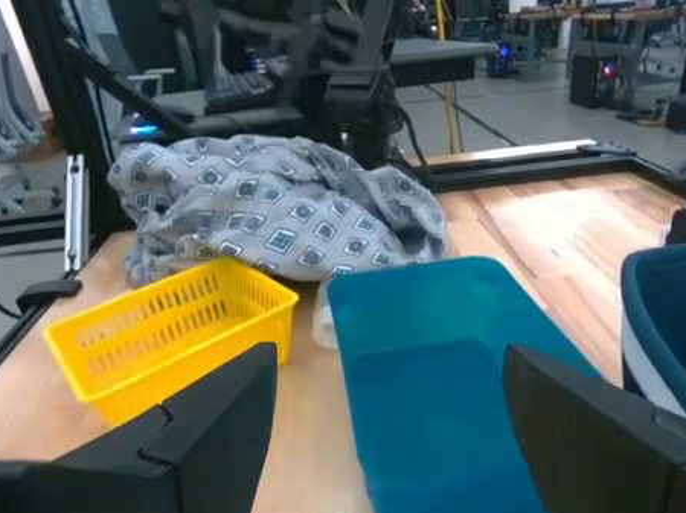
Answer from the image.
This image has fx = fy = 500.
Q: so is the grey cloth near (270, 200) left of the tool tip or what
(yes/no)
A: Yes
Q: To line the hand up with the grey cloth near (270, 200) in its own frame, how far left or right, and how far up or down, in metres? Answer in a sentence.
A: To line the gripper up with the grey cloth near (270, 200) in its own frame, it should move 0.083 m to the left and 0.031 m down.
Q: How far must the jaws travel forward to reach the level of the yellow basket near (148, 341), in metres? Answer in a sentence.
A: The forward distance from the fingertips along the tool axis to the yellow basket near (148, 341) is 0.248 m.
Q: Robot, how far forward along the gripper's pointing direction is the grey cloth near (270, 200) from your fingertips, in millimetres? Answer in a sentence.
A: The grey cloth near (270, 200) lies ahead of the gripper tips, along the gripper axis, by 333 mm.
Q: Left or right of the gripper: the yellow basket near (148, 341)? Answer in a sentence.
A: To line up with the yellow basket near (148, 341), the gripper must shift left.
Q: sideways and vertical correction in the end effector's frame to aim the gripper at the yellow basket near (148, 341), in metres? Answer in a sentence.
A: To center the yellow basket near (148, 341) on the tool axis, the gripper moves 0.170 m to the left and 0.125 m down.
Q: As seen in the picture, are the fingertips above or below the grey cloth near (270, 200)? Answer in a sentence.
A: The fingertips appear below the grey cloth near (270, 200) in the picture.
